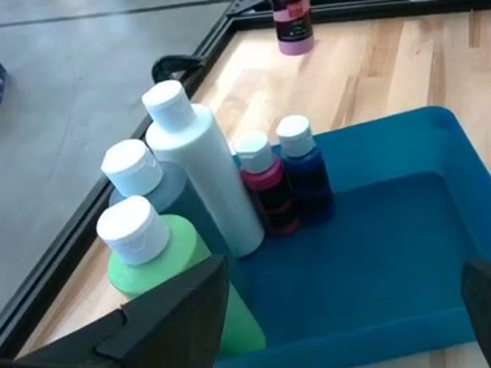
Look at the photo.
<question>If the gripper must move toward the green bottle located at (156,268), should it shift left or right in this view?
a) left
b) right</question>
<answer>a</answer>
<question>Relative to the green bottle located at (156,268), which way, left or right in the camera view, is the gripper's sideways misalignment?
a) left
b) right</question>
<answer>b</answer>
